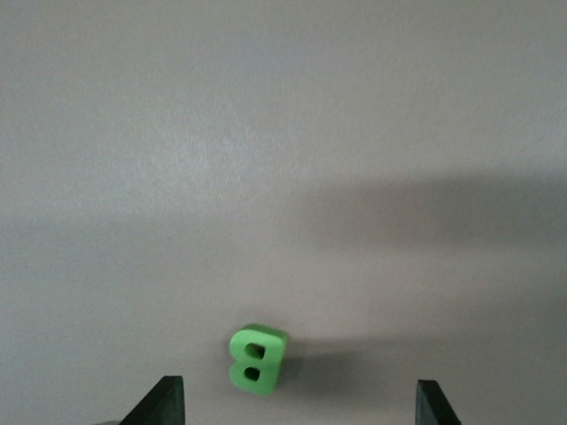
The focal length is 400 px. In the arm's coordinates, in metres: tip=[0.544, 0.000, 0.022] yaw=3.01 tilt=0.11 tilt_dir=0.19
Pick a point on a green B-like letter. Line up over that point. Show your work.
Green B-like letter: pixel (257, 349)
Spot straight below the gripper: (310, 368)
Error right in the image: about -0.026 m
Error up in the image: about 0.009 m
Image right, in the arm's axes = (cos(yaw), sin(yaw)) = (cos(3.01), sin(3.01)) = (-0.991, 0.131)
Image up, in the arm's axes = (-sin(yaw), cos(yaw)) = (-0.131, -0.991)
Move = error right * image right + error up * image up = -0.026 * (-0.991, 0.131) + 0.009 * (-0.131, -0.991) = (0.025, -0.012) m
Goal = tip + move = (0.544, 0.000) + (0.025, -0.012) = (0.569, -0.012) m
Distance to move = sqrt(0.025^2 + (-0.012)^2) = 0.028 m
Lined up before the move (within 0.02 m)? 0.028 >= 0.02, so no
